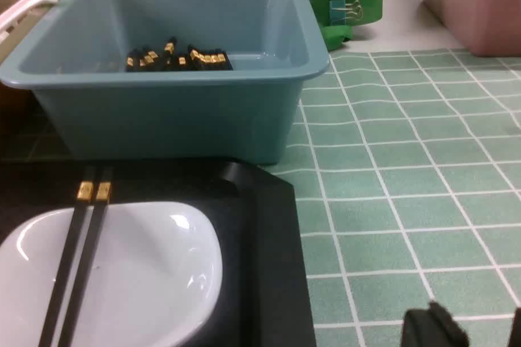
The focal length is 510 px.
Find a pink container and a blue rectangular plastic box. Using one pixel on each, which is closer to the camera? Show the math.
Pink container: pixel (503, 27), depth: about 57.5 cm
Blue rectangular plastic box: pixel (126, 115), depth: about 36.7 cm
Compare the depths: 36.7 < 57.5
Closer to the camera: blue rectangular plastic box
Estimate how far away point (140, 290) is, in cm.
30.5
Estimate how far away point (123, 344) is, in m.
0.272
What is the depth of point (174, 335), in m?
0.248
